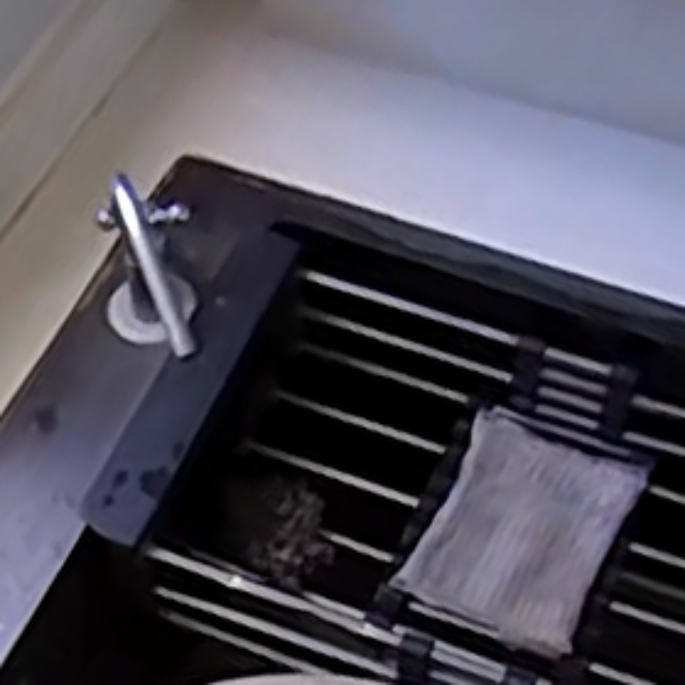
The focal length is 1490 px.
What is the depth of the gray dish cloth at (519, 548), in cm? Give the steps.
Edges: (560, 442), (475, 629)
Real size ≈ 10.5 cm
Size in the image = √((560 − 475)² + (629 − 442)²) = 205 px
Distance = focal length × real size / size in the image = 1490 × 10.5 / 205 = 76.3 cm
